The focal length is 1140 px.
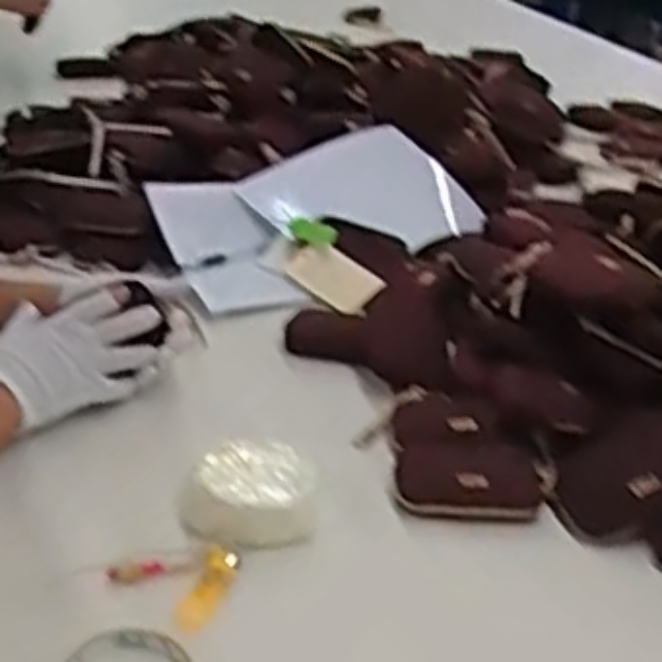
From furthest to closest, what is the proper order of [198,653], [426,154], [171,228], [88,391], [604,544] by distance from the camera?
1. [426,154]
2. [171,228]
3. [88,391]
4. [604,544]
5. [198,653]

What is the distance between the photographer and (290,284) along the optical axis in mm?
1295

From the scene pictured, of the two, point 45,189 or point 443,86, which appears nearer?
point 45,189

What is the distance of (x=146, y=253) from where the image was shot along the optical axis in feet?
4.37

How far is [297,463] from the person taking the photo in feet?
2.94

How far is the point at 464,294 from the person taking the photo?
3.953 ft

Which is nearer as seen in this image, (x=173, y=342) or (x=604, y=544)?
(x=604, y=544)

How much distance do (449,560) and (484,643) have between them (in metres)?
0.08

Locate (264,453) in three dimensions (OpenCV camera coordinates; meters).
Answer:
(-0.052, 0.096, 0.897)

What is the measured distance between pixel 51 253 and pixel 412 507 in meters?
0.64

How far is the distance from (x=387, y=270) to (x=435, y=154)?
412mm

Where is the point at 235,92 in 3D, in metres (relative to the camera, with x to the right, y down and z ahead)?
(-0.140, -0.352, 1.687)

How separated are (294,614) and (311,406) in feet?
1.00

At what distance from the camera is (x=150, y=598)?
79.2cm

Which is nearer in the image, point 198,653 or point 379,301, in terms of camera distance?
point 198,653

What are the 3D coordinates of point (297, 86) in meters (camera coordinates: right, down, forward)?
(-0.048, -0.358, 1.676)

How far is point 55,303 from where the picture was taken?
1057 millimetres

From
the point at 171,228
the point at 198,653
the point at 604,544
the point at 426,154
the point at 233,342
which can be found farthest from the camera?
the point at 426,154

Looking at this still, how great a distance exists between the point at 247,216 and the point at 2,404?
49.4 cm

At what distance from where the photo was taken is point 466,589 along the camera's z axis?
2.702 feet

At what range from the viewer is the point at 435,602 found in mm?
809

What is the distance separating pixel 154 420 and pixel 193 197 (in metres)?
0.41

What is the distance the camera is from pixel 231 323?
47.86 inches
